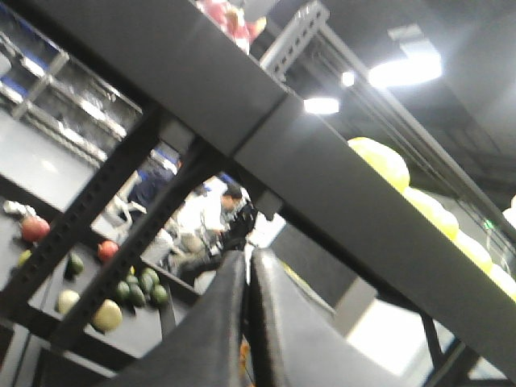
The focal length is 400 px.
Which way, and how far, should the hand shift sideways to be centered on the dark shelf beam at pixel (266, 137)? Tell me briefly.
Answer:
That's 1.0 inches right.
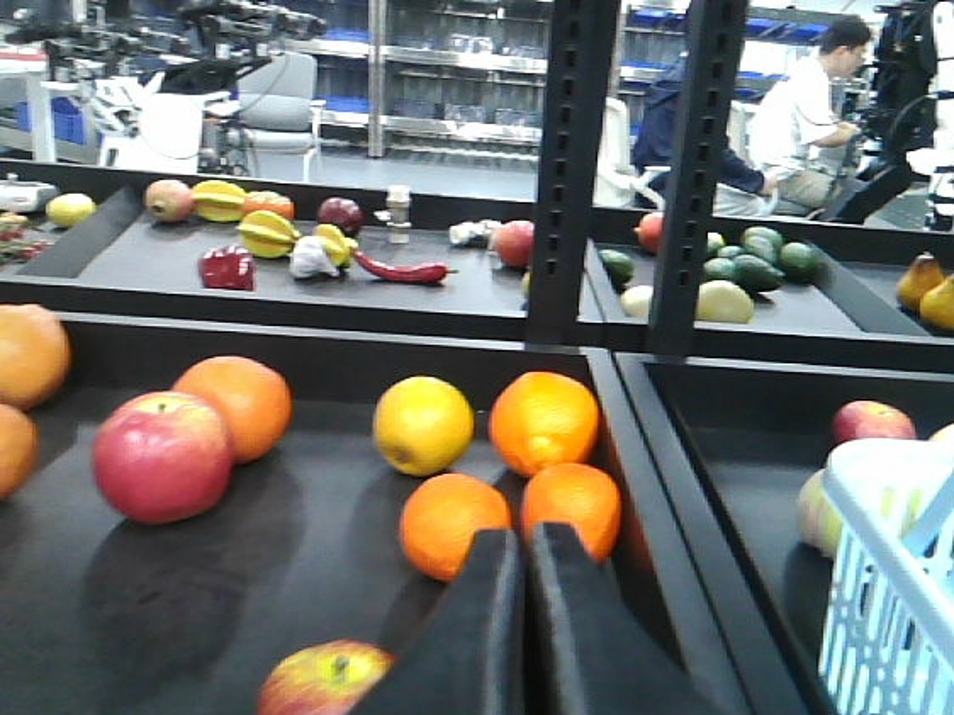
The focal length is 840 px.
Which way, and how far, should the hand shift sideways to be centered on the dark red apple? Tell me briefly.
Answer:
That's 3.3 inches left.
